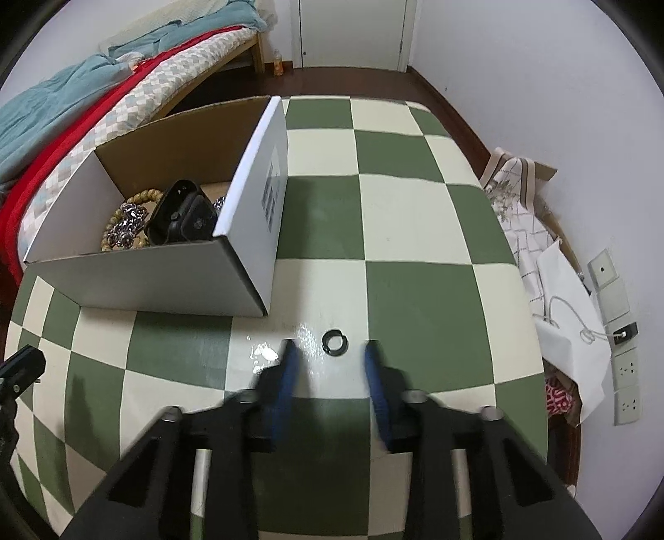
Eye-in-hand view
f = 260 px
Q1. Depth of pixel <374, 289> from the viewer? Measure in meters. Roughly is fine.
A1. 0.15

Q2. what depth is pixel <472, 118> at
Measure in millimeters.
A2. 912

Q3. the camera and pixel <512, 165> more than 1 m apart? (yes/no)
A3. no

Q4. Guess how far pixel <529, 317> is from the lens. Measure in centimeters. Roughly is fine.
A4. 14

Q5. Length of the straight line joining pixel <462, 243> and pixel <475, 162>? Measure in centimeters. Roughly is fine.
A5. 109

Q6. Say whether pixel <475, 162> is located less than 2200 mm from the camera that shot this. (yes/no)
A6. yes

